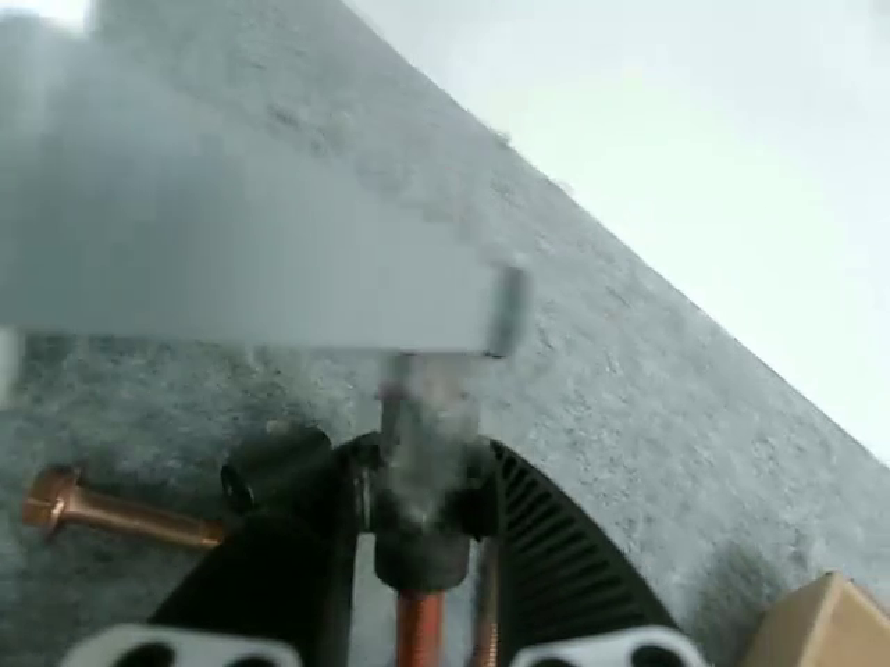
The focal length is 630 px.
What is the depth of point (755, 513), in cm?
32.4
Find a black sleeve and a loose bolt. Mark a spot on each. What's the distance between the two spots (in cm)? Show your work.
Black sleeve: pixel (419, 546), depth ≈ 11.8 cm
Loose bolt: pixel (110, 513), depth ≈ 17.4 cm
Gap across the image ≈ 9.0 cm
Depth gap = 17.4 - 11.8 = 5.6 cm
Total distance = √(gap across the image² + depth gap²) = √(9.0² + 5.6²) = 10.6 cm
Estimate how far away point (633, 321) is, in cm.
39.5
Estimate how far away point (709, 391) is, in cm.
38.2
